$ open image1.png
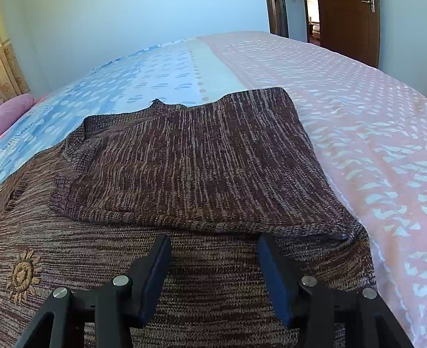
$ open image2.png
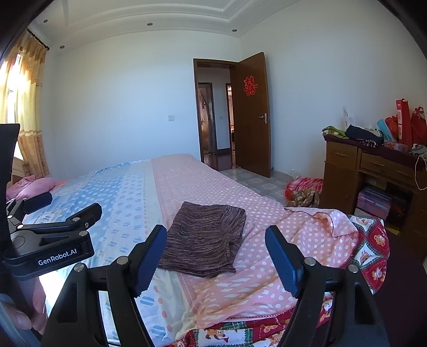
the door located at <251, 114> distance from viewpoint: 249.8 centimetres
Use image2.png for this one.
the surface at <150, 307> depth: 23.7 centimetres
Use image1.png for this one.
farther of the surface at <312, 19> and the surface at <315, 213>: the surface at <312, 19>
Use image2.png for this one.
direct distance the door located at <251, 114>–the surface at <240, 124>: 36.7 centimetres
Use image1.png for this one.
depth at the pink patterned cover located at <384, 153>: 14.7 centimetres
